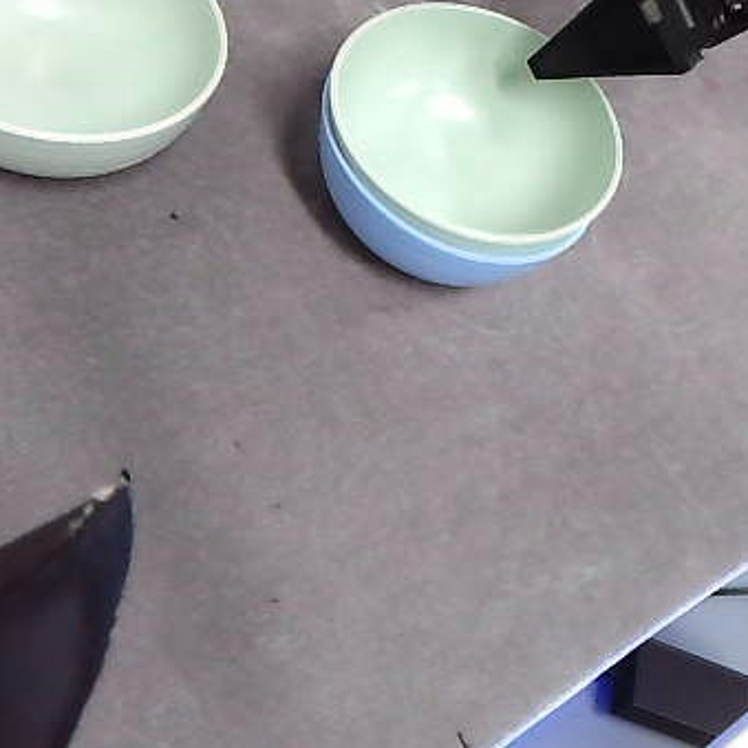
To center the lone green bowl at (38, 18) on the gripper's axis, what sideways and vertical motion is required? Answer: Left by 20 cm, up by 4 cm.
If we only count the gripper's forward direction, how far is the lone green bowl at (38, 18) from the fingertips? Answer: Approximately 36 cm.
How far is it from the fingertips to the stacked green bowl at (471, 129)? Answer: Approximately 41 cm.
